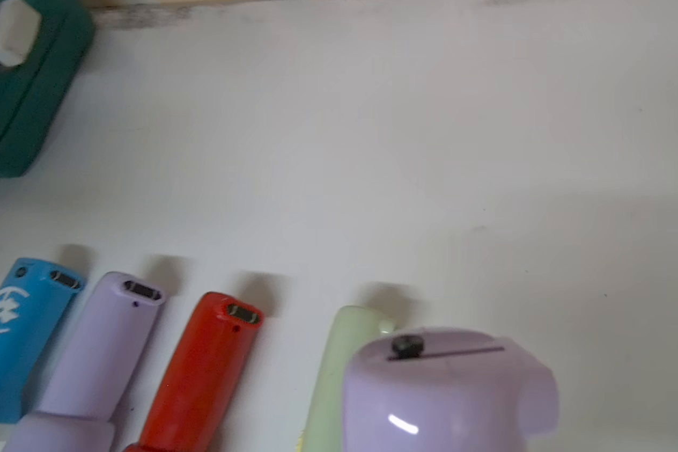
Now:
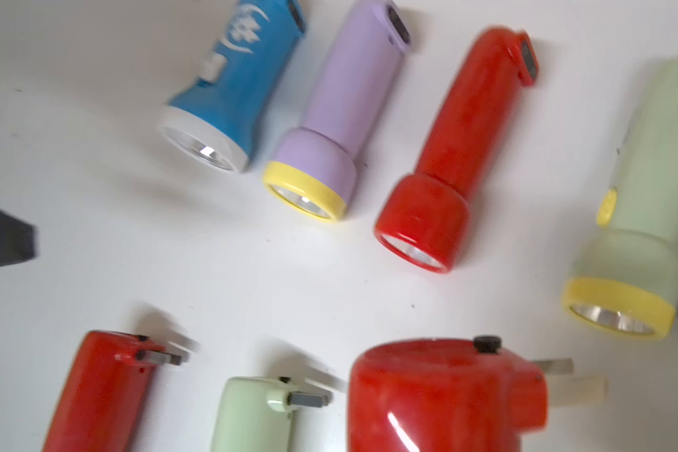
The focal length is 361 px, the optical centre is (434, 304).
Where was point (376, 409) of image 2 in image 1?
moved
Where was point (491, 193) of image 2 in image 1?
[235, 432]
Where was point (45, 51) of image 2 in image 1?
out of view
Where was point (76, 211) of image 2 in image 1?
out of view
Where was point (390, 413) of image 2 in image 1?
moved
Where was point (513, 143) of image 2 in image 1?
[253, 381]
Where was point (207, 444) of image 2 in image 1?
out of view
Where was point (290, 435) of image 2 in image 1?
out of view
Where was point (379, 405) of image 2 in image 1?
moved
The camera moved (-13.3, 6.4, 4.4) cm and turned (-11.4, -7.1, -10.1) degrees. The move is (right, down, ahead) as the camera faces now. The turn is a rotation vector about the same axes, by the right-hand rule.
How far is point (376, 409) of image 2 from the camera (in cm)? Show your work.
In image 1: it moved, so can't triangulate
Estimated depth ≈ 6.5 cm
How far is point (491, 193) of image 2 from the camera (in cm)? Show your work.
In image 1: (235, 432)
Lens distortion: small, but non-square pixels can throw off triangulation
Estimated depth ≈ 20.1 cm
